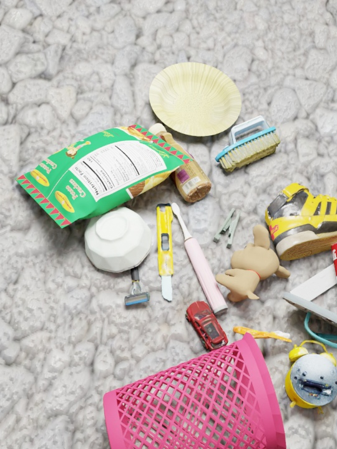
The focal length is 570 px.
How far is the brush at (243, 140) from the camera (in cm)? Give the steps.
Opposite edges: (215, 158), (276, 131)
True span across the view: about 13.2 cm
Apparent span = sqrt((276 - 215)^2 + (158 - 131)^2) = 67 px
Distance = focal length * true span / apparent span = 570 * 13.2 / 67 = 112.3 cm
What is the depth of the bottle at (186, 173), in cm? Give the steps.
Opposite edges: (153, 124), (202, 198)
True span across the view: about 16.8 cm
Apparent span = sqrt((202 - 153)^2 + (198 - 124)^2) = 89 px
Distance = focal length * true span / apparent span = 570 * 16.8 / 89 = 107.6 cm
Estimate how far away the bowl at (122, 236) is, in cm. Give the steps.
Opposite edges: (84, 239), (152, 239)
True span across the view: about 11.6 cm
Apparent span = 152 - 84 = 68 px
Distance = focal length * true span / apparent span = 570 * 11.6 / 68 = 97.2 cm
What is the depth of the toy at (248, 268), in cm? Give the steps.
Opposite edges: (216, 279), (270, 240)
True span across the view: about 11.6 cm
Apparent span = sqrt((270 - 216)^2 + (279 - 240)^2) = 67 px
Distance = focal length * true span / apparent span = 570 * 11.6 / 67 = 98.7 cm
